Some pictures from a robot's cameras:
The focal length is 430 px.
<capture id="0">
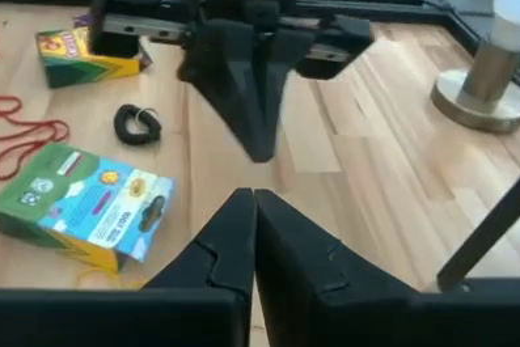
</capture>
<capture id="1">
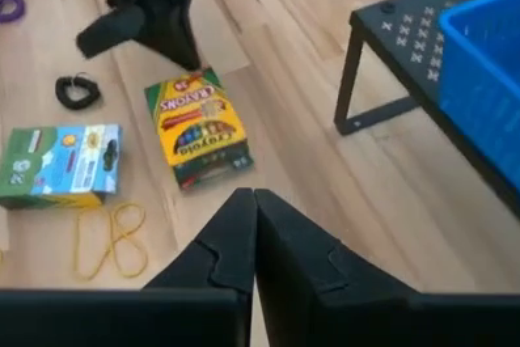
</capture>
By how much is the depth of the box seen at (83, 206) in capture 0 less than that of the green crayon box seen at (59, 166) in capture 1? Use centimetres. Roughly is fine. 9 centimeters
